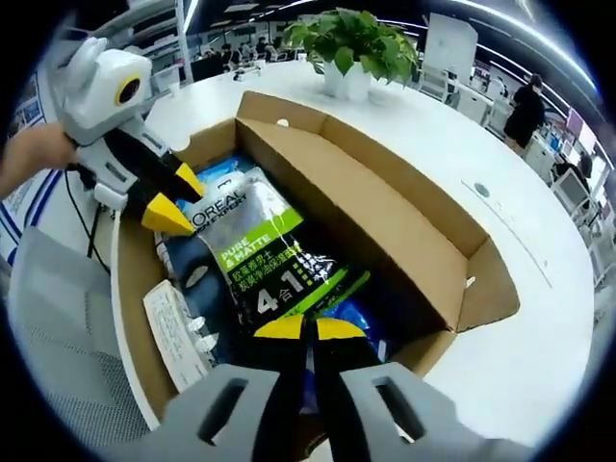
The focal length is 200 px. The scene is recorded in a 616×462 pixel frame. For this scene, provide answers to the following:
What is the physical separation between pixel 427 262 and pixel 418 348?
5.9cm

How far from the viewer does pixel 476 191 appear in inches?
10.75

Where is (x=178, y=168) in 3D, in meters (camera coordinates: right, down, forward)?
(-0.124, -0.056, 0.159)

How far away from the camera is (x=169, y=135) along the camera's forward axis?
1.368 feet

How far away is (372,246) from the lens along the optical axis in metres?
0.110

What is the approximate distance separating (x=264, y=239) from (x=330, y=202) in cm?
5.6

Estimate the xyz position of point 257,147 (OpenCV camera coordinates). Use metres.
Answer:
(-0.053, -0.082, 0.193)

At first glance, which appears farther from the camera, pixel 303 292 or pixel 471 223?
pixel 471 223

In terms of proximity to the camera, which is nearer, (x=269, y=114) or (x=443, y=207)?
(x=443, y=207)

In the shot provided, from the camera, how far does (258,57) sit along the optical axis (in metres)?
4.194

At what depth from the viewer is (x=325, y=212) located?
0.444 feet

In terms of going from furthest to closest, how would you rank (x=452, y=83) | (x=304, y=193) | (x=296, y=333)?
(x=452, y=83) > (x=304, y=193) > (x=296, y=333)

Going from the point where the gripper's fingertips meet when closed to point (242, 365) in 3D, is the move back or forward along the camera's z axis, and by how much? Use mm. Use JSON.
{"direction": "back", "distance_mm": 68}

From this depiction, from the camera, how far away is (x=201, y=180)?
8.81 inches

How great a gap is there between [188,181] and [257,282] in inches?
4.69

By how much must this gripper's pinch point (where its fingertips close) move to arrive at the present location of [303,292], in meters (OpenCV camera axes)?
(-0.015, -0.013, 0.002)

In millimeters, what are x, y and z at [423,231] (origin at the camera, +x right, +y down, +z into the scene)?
(105, 4, 166)

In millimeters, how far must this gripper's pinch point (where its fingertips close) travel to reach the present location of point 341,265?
32

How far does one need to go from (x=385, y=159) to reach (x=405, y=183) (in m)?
0.043

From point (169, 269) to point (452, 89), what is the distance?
3.509 metres

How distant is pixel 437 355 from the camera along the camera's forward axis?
6.7cm

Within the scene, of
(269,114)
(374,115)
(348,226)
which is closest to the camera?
(348,226)

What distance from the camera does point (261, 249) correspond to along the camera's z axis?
14.2 cm

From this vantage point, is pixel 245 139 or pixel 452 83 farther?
pixel 452 83

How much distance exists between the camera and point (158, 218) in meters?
0.127

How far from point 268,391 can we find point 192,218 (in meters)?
0.168

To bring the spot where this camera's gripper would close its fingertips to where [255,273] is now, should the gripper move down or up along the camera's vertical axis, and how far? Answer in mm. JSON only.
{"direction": "up", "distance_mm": 23}
